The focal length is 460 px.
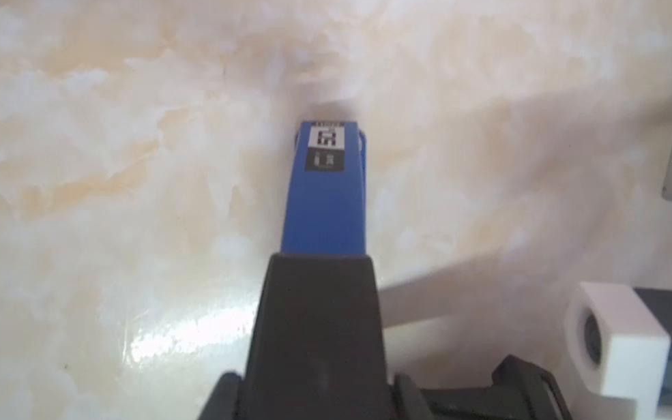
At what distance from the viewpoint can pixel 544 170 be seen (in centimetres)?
25.7

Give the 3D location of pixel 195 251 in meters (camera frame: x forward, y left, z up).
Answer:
(0.214, 0.066, -0.017)

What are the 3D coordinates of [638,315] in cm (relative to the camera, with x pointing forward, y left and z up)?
(18.7, -11.3, -3.5)

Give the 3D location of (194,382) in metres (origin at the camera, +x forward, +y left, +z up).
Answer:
(0.235, 0.070, -0.077)

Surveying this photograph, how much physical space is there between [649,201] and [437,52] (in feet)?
0.548

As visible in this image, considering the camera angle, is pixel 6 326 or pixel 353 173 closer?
pixel 353 173

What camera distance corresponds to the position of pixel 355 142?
0.179 meters

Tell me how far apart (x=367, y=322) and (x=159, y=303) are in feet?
0.482

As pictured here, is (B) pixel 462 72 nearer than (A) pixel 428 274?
Yes

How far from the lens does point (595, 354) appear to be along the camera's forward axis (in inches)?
7.75

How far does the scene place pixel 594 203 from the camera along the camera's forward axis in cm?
27.4

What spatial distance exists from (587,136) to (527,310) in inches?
3.89

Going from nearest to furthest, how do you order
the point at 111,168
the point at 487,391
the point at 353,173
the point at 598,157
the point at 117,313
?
the point at 353,173 → the point at 111,168 → the point at 117,313 → the point at 487,391 → the point at 598,157

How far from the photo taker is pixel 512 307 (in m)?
0.279

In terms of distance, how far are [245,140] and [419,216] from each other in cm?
9.7

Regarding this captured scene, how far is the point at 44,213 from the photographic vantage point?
7.47 inches

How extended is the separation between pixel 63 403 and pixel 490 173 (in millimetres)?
233

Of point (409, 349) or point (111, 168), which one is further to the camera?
point (409, 349)

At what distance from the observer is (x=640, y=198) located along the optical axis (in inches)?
11.15

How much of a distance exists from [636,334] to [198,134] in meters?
0.184

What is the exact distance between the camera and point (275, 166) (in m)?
0.212

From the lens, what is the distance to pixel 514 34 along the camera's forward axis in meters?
0.226

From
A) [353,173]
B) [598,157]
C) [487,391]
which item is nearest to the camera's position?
[353,173]
